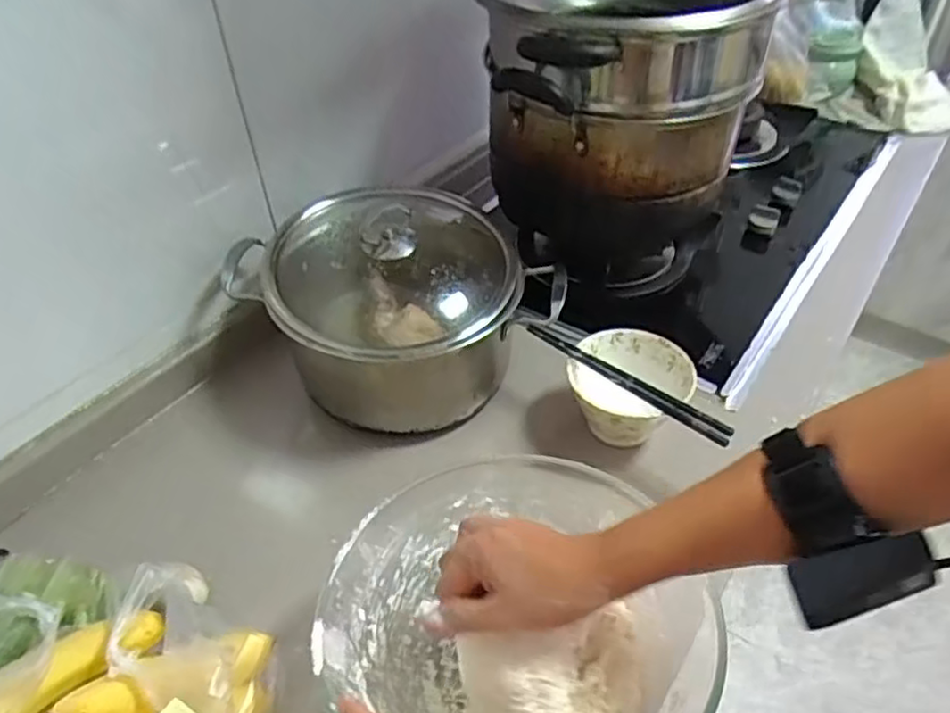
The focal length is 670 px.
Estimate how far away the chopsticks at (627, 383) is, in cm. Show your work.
Edges: (520, 320), (731, 439)
Real span ≈ 23.5 cm
Apparent span = √((731 − 520)² + (439 − 320)²) = 242 px
Distance from the camera = focal length × real span / apparent span = 670 × 23.5 / 242 = 65.1 cm
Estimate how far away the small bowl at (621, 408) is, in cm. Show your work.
Edges: (567, 382), (697, 382)
Real span ≈ 13.4 cm
Apparent span = 697 − 567 = 130 px
Distance from the camera = focal length × real span / apparent span = 670 × 13.4 / 130 = 69.1 cm
